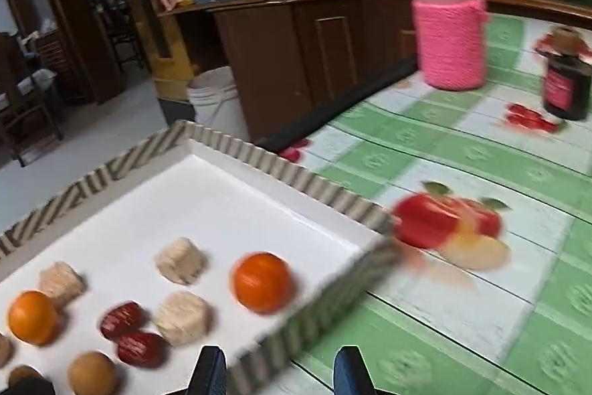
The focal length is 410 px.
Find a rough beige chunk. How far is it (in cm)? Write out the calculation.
Position in the image: (178, 261)
Opposite edges: (166, 247), (197, 278)
Size in the image = √((197 − 166)² + (278 − 247)²) = 44 px
Real size ≈ 2.7 cm
Distance = focal length × real size / size in the image = 410 × 2.7 / 44 = 25.2 cm
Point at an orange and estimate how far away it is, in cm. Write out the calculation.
Position in the image: (263, 286)
Opposite edges: (263, 252), (263, 314)
Size in the image = 314 − 252 = 62 px
Real size ≈ 3.3 cm
Distance = focal length × real size / size in the image = 410 × 3.3 / 62 = 21.8 cm
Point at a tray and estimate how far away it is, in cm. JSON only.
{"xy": [196, 183], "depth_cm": 33.1}
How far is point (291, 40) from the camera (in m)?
1.312
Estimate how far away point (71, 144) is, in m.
2.697
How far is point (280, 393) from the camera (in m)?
0.197
